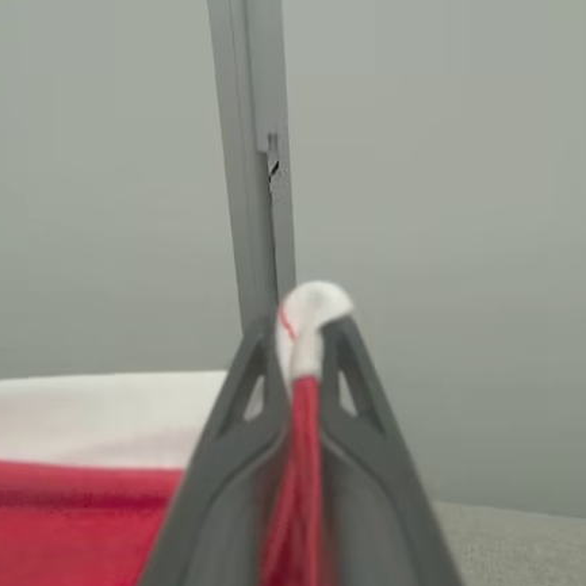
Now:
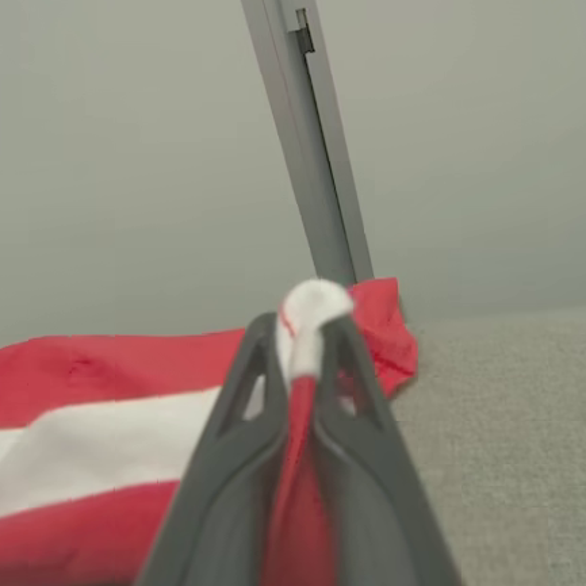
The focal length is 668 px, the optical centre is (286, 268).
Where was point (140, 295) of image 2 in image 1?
[68, 360]
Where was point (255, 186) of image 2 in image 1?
[200, 282]
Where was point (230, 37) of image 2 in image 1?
[201, 142]
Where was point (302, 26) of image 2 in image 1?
[272, 152]
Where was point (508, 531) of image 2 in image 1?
out of view
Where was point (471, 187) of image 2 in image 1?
[404, 331]
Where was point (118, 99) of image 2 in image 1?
[82, 173]
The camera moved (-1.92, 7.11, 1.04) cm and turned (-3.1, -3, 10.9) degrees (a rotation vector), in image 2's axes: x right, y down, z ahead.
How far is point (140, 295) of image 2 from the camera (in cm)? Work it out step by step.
Match in image 1: (68, 360)
Lens distortion: small
Corrected for the turn = (68, 360) rotated by (3.1, 3, -10.9) degrees = (125, 358)
Shift in y = 358 - 295 = 63 px
Pixels from centre = 358 - 268 = 90 px
Depth = (focal length * move down - pixels from centre * move ahead) / shift = (668 * 7.11 - 90 * 1.04) / 63 = (4749.48 - 93.6) / 63 = 4655.88 / 63 = 73.9 cm
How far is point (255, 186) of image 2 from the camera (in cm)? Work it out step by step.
Match in image 1: (200, 282)
Lens distortion: small
Corrected for the turn = (200, 282) rotated by (3.1, 3, -10.9) degrees = (236, 259)
Shift in y = 259 - 186 = 73 px
Pixels from centre = 259 - 268 = -9 px
Depth = (focal length * move down - pixels from centre * move ahead) / shift = (668 * 7.11 - (-9) * 1.04) / 73 = (4749.48 - (-9.36)) / 73 = 4758.84 / 73 = 65.2 cm
